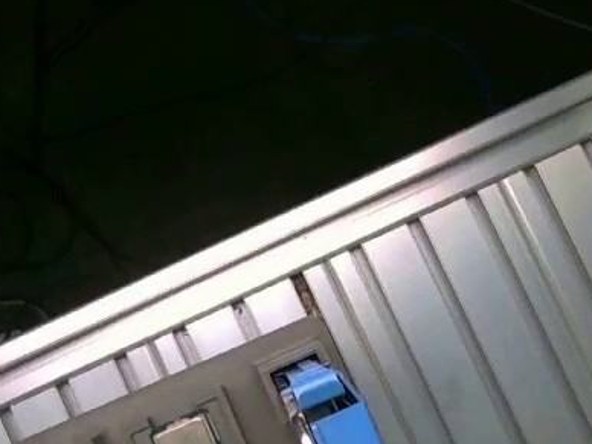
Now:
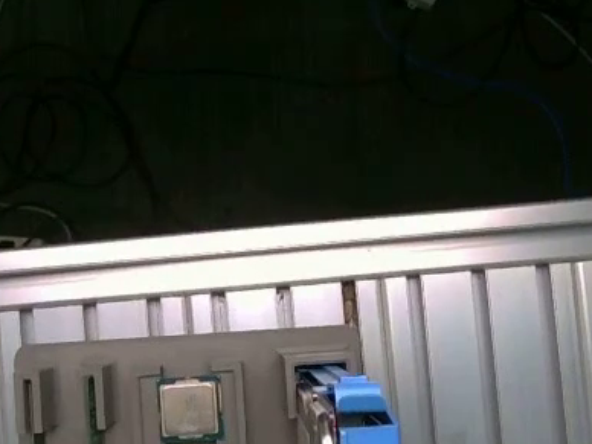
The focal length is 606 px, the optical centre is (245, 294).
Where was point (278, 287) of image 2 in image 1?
[232, 303]
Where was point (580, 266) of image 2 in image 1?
[506, 182]
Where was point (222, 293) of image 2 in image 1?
[182, 328]
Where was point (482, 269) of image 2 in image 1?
[417, 217]
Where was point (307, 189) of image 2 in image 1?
[252, 193]
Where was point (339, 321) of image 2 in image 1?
[301, 314]
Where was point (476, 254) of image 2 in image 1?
[407, 205]
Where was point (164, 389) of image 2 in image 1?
[158, 438]
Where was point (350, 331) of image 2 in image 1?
[313, 321]
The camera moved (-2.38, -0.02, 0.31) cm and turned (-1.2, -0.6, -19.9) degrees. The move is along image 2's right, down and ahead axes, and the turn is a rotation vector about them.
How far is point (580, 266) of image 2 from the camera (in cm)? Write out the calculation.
Match in image 1: (506, 182)
Lens distortion: small
Without the rotation = (506, 182) rotated by (1.2, 0.6, 19.9) degrees = (539, 266)
Shift in x = 539 - 580 = -41 px
Pixels from centre = 539 - 245 = 294 px
Depth = (focal length * move right - pixels from centre * move ahead) / shift = (606 * (-2.38) - 294 * 0.31) / (-41) = (-1442.28 - 91.14) / (-41) = -1533.42 / (-41) = 37.4 cm
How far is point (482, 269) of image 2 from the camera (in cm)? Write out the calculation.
Match in image 1: (417, 217)
Lens distortion: small
Without the rotation = (417, 217) rotated by (1.2, 0.6, 19.9) degrees = (442, 269)
Shift in x = 442 - 482 = -40 px
Pixels from centre = 442 - 245 = 197 px
Depth = (focal length * move right - pixels from centre * move ahead) / shift = (606 * (-2.38) - 197 * 0.31) / (-40) = (-1442.28 - 61.07) / (-40) = -1503.35 / (-40) = 37.6 cm
